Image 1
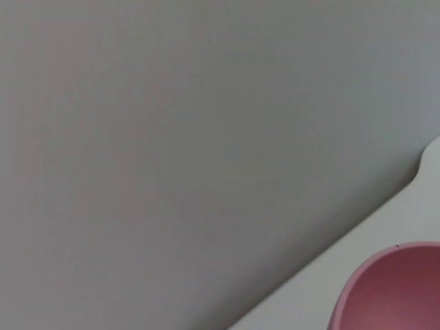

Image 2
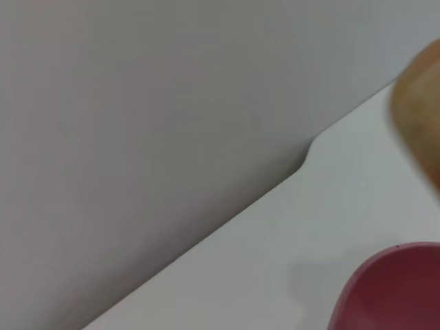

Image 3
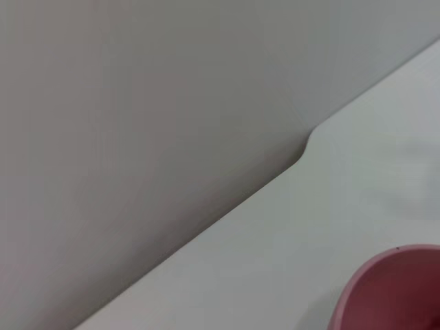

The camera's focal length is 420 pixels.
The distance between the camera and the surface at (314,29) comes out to 39 centimetres.
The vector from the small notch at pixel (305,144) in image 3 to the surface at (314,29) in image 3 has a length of 14 centimetres.
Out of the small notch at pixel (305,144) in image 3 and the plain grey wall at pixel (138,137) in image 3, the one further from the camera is the small notch.
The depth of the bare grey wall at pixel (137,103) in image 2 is 32 centimetres.
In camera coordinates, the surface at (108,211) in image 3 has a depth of 35 centimetres.
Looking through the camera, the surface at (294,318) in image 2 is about 33 centimetres away.
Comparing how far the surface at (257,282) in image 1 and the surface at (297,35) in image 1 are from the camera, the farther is the surface at (257,282) in image 1.
